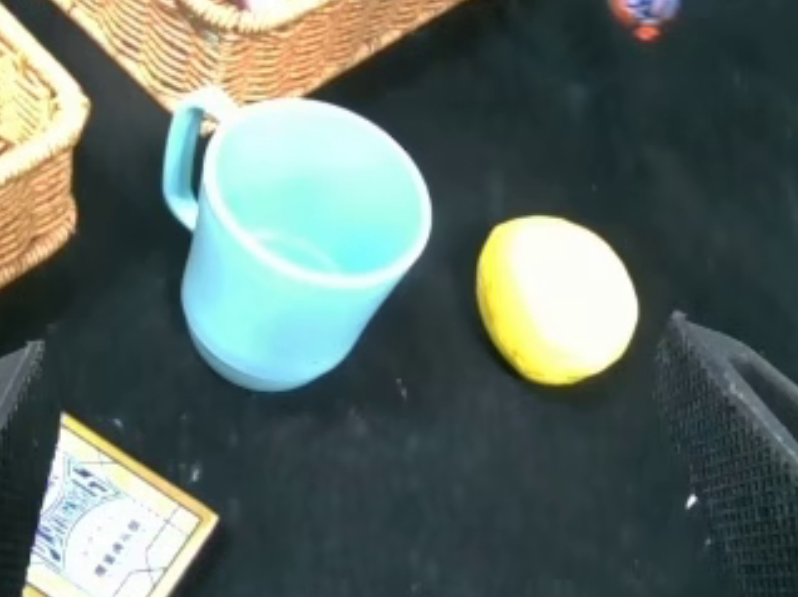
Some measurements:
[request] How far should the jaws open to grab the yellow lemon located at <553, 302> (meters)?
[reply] around 0.068 meters
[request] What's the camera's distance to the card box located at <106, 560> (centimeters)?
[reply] around 27.4 centimeters
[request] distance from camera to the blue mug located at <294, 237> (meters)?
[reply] around 0.338 meters
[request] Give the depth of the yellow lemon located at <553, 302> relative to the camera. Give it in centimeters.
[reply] around 34.5 centimeters
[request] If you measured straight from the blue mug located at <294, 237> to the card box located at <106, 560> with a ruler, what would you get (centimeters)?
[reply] around 15.1 centimeters
